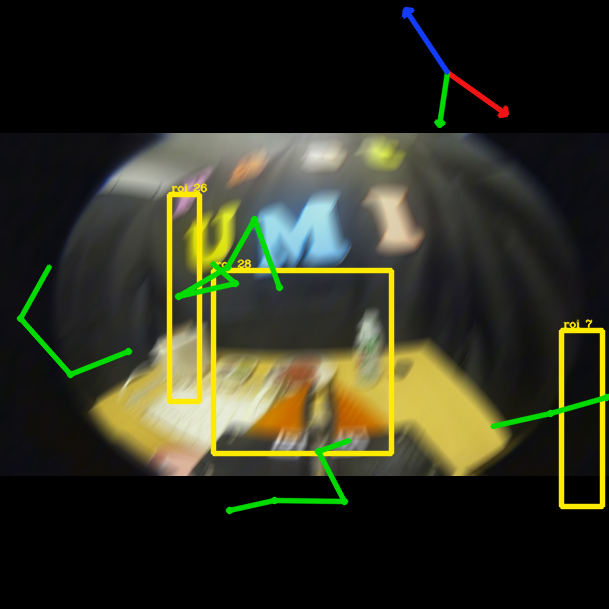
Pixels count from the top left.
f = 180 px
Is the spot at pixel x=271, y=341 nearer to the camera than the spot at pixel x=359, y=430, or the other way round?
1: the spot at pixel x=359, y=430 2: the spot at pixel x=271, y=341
1
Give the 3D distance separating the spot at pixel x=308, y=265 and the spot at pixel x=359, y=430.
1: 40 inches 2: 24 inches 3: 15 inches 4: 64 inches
2
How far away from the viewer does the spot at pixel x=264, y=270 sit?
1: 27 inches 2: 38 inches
1
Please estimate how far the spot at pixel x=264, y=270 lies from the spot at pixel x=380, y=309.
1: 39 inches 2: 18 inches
2
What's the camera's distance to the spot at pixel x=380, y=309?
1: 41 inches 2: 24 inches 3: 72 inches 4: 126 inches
2
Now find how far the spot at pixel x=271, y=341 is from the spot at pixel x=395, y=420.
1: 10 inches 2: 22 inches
2
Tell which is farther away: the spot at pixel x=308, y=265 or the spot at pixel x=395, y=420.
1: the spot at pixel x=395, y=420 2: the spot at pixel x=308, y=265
2
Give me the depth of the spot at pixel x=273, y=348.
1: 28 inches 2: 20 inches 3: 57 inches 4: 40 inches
1
